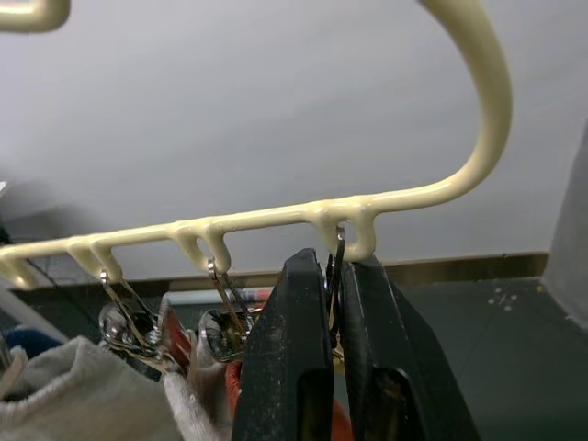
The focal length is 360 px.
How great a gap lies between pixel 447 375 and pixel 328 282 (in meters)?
0.033

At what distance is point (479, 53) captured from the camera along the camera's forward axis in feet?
0.229

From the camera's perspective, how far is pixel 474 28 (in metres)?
0.068

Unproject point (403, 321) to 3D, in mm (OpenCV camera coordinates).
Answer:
(21, 20, 69)

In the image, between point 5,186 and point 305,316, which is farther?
point 5,186

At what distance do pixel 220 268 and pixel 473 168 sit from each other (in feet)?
0.240

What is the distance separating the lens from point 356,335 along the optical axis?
0.226 ft

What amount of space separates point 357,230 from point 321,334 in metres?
0.032

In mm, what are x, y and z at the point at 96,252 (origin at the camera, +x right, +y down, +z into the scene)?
(-60, 11, 109)

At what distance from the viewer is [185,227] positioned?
4.01 inches

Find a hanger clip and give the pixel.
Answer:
(335, 254)

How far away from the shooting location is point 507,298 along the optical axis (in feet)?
3.209

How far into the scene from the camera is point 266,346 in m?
0.066

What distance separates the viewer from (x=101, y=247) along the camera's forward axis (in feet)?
0.359

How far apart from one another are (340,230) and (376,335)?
0.031 m

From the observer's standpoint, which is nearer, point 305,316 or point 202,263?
point 305,316

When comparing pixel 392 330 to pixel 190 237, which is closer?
pixel 392 330

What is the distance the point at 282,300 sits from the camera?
0.075 metres
